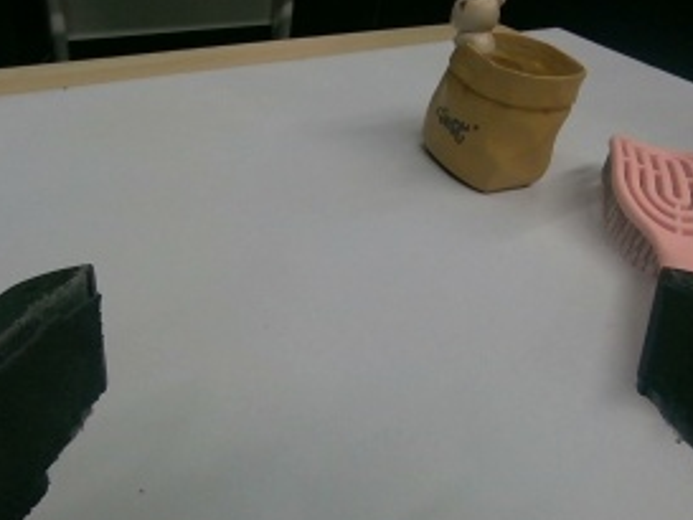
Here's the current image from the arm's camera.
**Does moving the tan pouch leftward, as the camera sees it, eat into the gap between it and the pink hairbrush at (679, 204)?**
no

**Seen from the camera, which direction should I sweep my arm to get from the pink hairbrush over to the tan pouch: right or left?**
left

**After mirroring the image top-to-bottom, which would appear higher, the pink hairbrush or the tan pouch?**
the pink hairbrush

